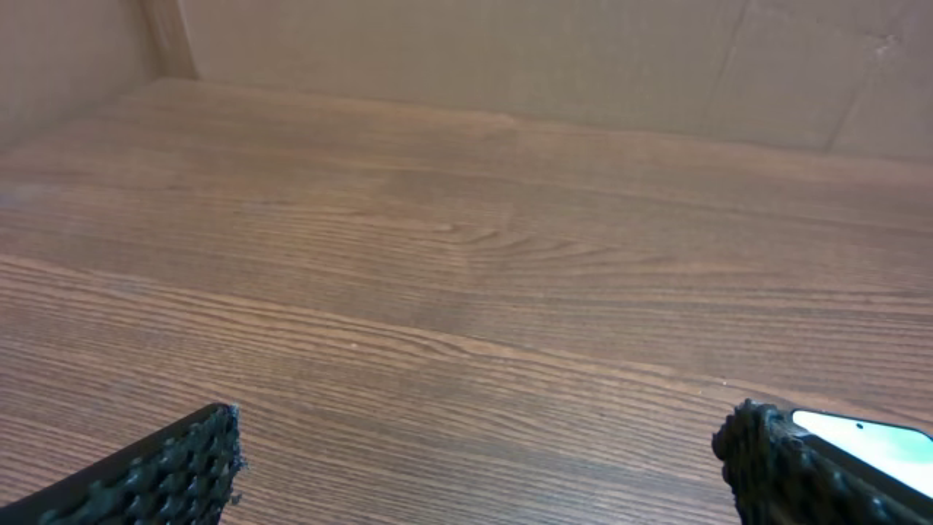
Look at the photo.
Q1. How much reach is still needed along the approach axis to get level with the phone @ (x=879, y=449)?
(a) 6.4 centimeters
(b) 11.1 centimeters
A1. b

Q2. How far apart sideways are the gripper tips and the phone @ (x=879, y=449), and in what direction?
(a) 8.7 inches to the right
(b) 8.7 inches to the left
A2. a

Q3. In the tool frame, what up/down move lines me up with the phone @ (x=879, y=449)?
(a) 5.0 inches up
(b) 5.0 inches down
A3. b

